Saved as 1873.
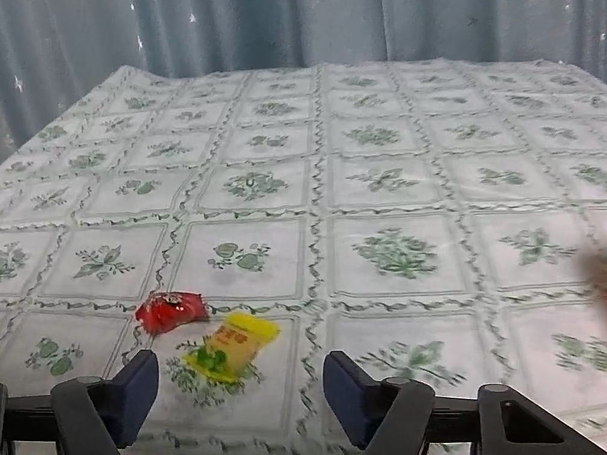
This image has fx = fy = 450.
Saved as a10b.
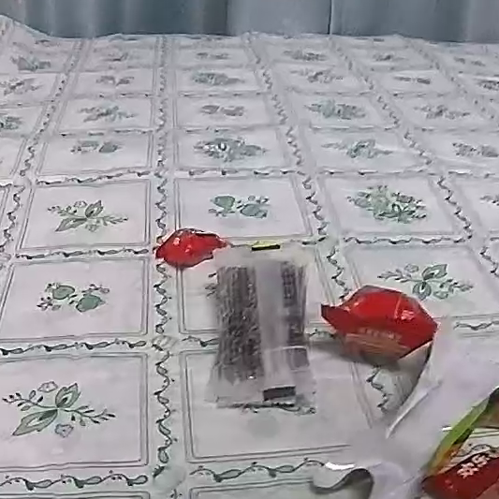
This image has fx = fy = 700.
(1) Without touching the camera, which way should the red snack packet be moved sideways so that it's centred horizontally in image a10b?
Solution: left
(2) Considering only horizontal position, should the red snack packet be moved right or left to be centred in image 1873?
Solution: right
